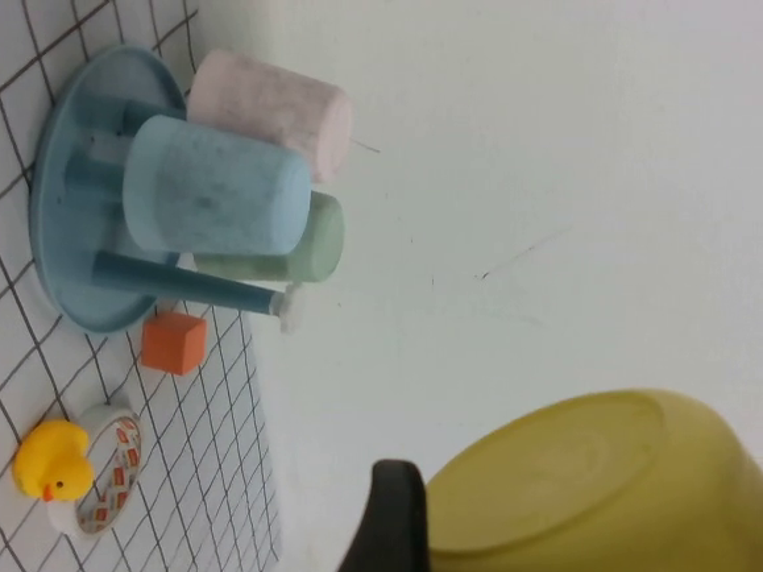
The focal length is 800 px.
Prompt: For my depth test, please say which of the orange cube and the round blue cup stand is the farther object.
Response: The orange cube.

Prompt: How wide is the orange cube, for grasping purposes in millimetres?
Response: 47 millimetres.

